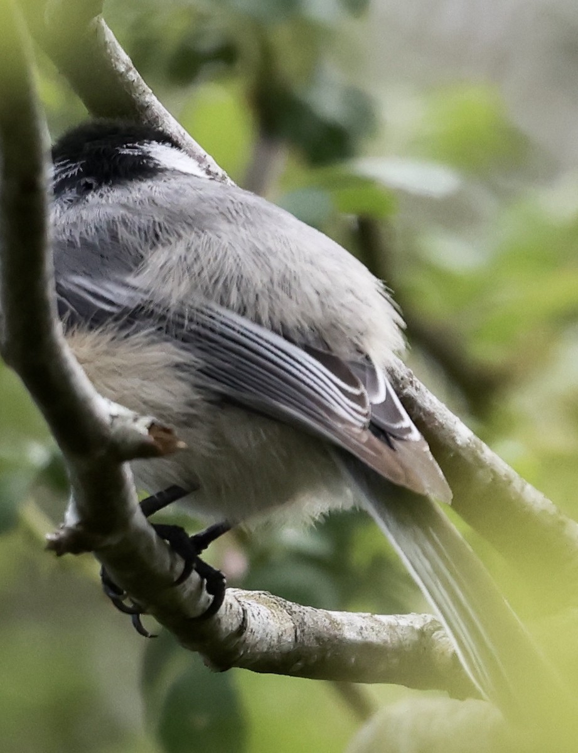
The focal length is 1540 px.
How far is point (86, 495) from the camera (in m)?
0.208
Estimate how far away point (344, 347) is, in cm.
26.2
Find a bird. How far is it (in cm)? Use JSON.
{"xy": [253, 363], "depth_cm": 25.5}
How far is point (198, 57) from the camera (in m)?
0.373
